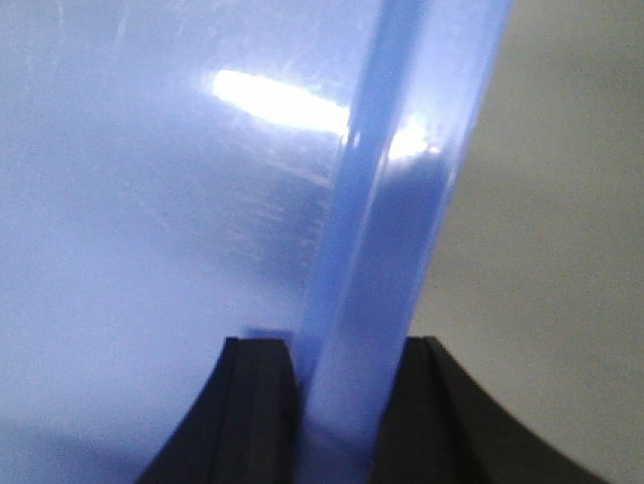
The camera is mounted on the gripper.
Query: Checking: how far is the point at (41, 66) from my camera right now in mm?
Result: 140
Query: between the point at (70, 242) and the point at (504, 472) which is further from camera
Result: point at (70, 242)
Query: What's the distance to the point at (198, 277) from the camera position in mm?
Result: 149
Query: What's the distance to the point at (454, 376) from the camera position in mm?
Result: 94
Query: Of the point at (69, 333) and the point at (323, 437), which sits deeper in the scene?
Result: point at (69, 333)
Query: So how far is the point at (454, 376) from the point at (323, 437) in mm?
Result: 25
